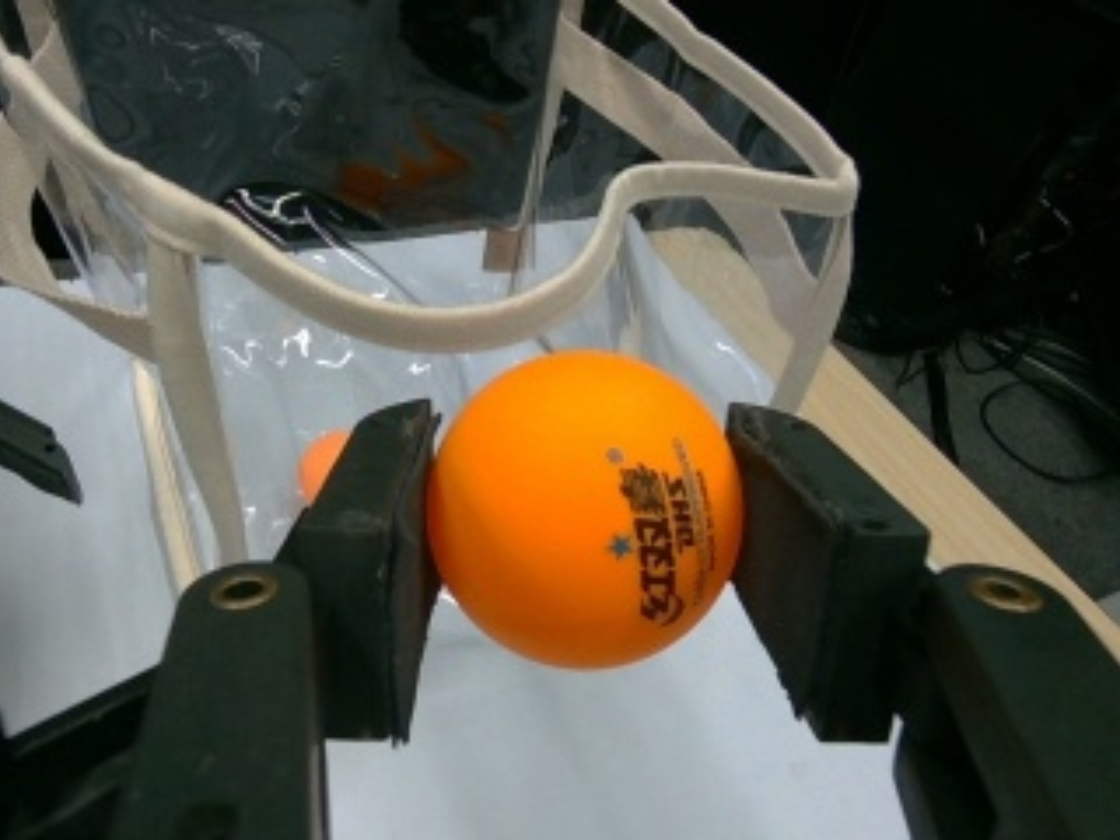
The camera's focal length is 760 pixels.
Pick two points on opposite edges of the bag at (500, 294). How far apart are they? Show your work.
Real size ≈ 22.5 cm
Opposite edges: (40, 294), (841, 294)
Size in pixels = 841 − 40 = 801 px
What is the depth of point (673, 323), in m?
0.50
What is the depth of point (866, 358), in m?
1.57
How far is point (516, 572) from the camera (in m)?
0.08
